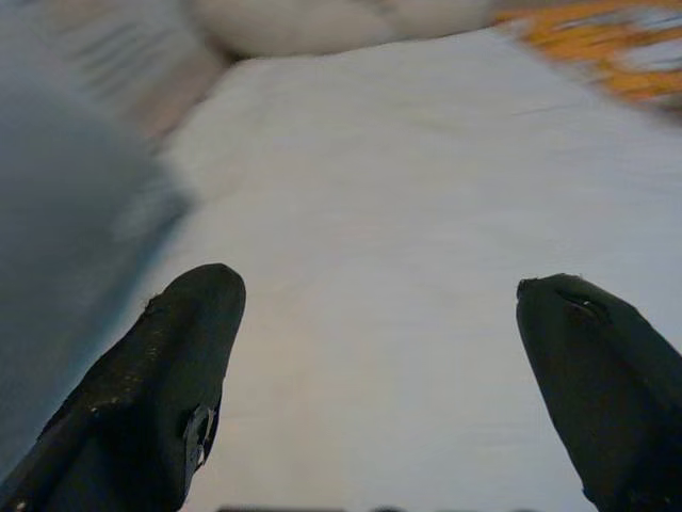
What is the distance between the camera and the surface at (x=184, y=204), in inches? 23 inches
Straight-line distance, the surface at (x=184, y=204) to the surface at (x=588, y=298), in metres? 0.56 metres
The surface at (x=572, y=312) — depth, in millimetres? 79 millimetres
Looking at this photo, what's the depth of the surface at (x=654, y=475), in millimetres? 62 millimetres
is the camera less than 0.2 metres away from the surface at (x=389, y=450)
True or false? False
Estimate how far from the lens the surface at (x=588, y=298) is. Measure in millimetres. 79 millimetres
